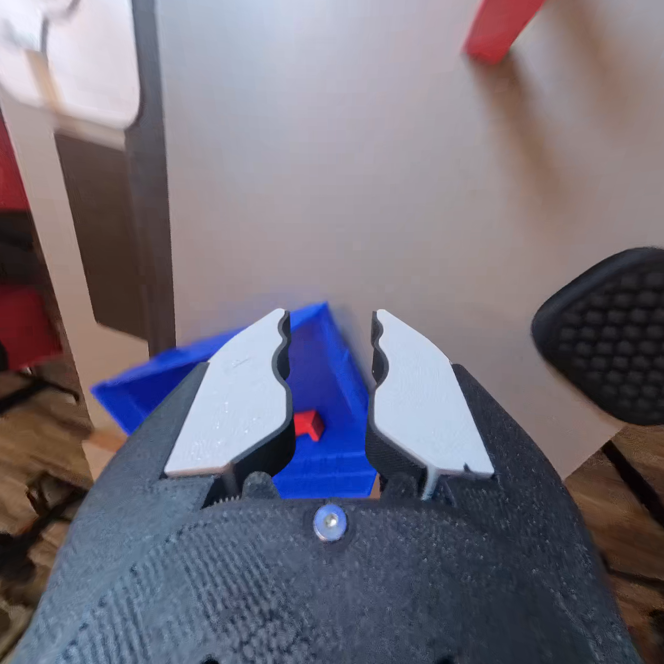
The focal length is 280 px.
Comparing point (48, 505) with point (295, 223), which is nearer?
point (295, 223)

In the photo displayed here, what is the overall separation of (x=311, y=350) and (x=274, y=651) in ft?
1.054

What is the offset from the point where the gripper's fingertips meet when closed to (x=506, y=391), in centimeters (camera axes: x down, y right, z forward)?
(7.8, 20.3, 17.9)

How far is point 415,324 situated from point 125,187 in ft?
1.186

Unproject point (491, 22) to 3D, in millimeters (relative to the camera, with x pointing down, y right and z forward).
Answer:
(-181, 94, 164)

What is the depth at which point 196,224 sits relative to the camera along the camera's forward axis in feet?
1.038

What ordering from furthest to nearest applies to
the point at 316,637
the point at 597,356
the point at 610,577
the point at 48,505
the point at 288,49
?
the point at 48,505 > the point at 610,577 > the point at 597,356 > the point at 288,49 > the point at 316,637

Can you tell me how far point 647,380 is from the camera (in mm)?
263

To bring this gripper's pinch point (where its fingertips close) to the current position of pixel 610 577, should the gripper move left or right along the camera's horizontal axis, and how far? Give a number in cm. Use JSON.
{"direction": "right", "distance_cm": 147.4}

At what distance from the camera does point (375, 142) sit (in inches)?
9.62

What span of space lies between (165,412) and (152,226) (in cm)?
33.7

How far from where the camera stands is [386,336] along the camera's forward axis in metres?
0.107

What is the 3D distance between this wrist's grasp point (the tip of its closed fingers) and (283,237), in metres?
0.189

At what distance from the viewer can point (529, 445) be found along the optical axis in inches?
2.66

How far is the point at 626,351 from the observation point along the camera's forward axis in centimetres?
25.6

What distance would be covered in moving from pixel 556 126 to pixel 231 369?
0.962 ft

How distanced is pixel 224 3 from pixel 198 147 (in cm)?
10.8

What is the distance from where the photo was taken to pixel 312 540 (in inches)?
1.87

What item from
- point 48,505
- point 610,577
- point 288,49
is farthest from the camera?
point 48,505

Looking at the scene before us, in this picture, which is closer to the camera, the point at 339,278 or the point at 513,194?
the point at 513,194

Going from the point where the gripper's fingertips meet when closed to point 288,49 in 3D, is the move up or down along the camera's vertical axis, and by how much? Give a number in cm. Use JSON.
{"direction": "up", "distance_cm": 22.3}

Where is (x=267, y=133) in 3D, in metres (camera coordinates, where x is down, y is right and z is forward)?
(-0.185, -0.060, 0.260)

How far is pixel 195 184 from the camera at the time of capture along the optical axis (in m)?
0.296

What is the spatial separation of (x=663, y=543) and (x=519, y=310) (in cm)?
195.4

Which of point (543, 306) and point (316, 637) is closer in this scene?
point (316, 637)

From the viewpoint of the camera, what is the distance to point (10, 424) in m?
2.254

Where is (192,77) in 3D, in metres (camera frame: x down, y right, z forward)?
(-0.231, -0.126, 0.252)
